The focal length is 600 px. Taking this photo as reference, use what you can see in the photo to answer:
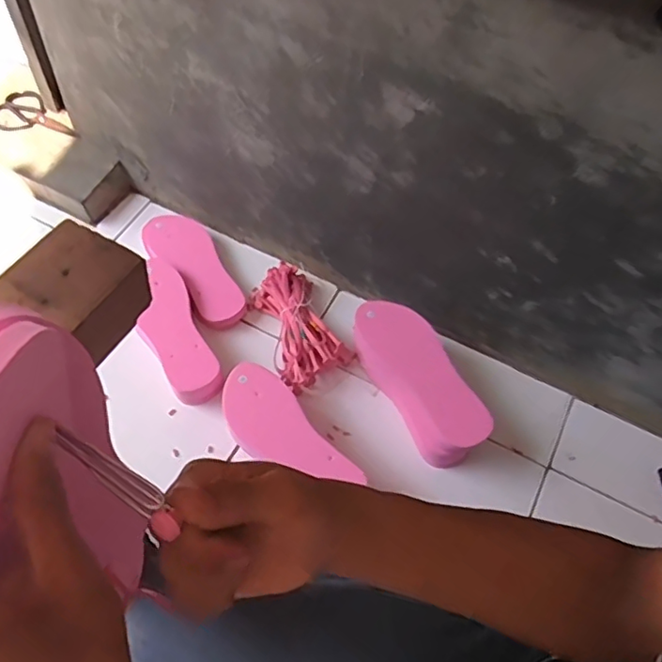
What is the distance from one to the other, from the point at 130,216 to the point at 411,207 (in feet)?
1.800

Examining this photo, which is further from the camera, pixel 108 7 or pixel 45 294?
pixel 108 7

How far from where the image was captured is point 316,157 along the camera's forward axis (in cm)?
81.1

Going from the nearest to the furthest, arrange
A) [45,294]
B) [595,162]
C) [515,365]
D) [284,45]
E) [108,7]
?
1. [45,294]
2. [595,162]
3. [284,45]
4. [108,7]
5. [515,365]

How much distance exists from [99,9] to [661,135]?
27.88 inches

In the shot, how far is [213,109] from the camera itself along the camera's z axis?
2.737 ft

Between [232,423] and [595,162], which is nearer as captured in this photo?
[595,162]

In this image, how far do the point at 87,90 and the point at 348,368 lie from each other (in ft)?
2.002

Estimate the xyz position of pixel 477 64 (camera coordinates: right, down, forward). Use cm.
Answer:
(14.6, -26.8, 60.5)

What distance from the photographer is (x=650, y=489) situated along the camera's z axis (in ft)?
2.677

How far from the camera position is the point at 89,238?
0.312m

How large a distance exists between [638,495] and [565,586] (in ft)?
1.687

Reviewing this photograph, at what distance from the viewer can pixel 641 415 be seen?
85.9cm

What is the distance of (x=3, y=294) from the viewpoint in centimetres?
28.6

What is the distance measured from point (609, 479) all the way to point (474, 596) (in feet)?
1.766

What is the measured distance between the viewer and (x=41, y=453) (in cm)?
22.5

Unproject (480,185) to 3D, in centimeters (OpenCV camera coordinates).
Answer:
(17.6, -17.3, 71.8)

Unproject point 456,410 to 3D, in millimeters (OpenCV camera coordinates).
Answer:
(162, 103, 785)

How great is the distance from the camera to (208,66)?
780mm

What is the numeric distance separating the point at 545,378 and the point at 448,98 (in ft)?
1.495

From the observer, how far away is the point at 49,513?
22.2 centimetres

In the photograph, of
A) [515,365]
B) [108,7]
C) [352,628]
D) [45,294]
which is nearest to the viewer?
[45,294]
